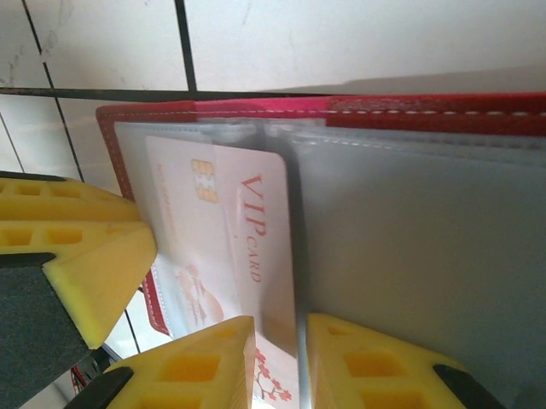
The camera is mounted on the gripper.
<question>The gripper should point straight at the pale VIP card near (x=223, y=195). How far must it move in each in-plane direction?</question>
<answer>15 mm to the left, 35 mm up</answer>
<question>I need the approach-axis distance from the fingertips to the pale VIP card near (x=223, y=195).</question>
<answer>14 mm</answer>
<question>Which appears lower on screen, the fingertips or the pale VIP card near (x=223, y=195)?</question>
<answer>the fingertips</answer>
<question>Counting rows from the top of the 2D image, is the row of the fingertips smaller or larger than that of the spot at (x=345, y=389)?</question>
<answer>smaller</answer>
